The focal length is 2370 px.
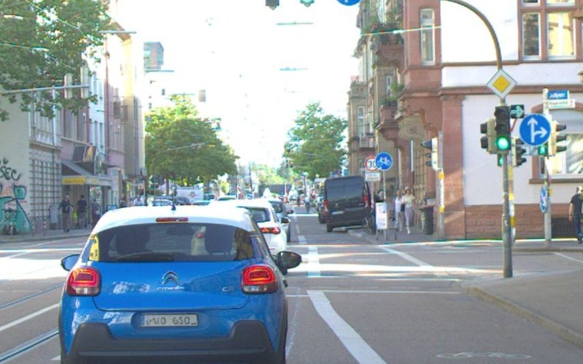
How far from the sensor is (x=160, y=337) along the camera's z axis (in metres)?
16.6

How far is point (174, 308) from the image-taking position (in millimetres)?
16834

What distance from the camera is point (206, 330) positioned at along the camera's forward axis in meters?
16.8

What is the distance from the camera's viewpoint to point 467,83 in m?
76.1

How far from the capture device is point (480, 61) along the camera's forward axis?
76.1 meters

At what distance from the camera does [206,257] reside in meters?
16.9
